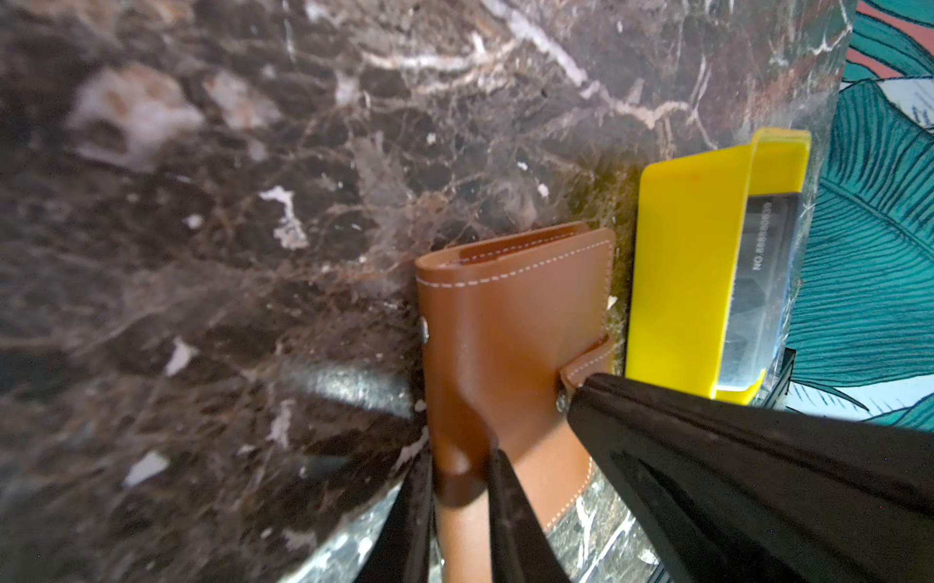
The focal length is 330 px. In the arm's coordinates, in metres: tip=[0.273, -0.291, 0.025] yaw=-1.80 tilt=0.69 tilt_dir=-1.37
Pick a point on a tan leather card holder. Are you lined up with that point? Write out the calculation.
Tan leather card holder: pixel (513, 294)
Spot straight below the gripper: (454, 470)
Gap right in the picture ≈ 0.012 m
Gap up in the picture ≈ 0.048 m
Picture right, in the arm's axes = (cos(yaw), sin(yaw)) = (cos(-1.80), sin(-1.80)) = (-0.227, -0.974)
Picture up, in the arm's axes = (-sin(yaw), cos(yaw)) = (0.974, -0.227)
Move = gap right * picture right + gap up * picture up = 0.012 * (-0.227, -0.974) + 0.048 * (0.974, -0.227) = (0.044, -0.023) m
New position = tip + move = (0.273, -0.291) + (0.044, -0.023) = (0.317, -0.314) m
Distance to move = sqrt(0.044^2 + (-0.023)^2) = 0.050 m
Lined up (within 0.02 m)? 0.050 >= 0.02, so no
